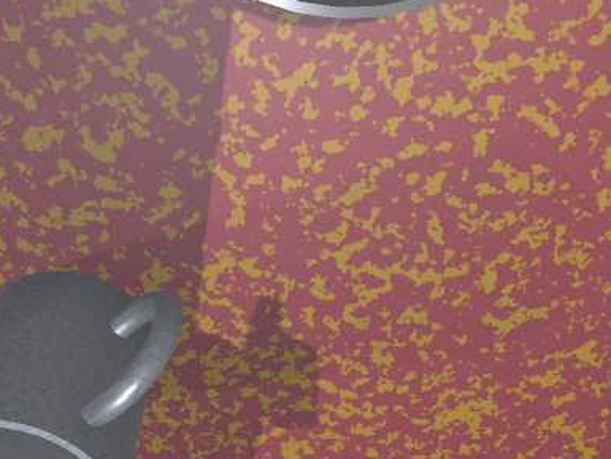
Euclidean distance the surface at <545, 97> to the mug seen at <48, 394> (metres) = 0.199
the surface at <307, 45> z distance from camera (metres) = 0.238
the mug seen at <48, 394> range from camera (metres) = 0.221
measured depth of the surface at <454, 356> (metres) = 0.308
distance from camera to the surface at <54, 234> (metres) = 0.271
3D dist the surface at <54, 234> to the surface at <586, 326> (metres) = 0.226
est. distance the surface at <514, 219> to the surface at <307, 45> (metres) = 0.107
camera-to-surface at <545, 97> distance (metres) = 0.250
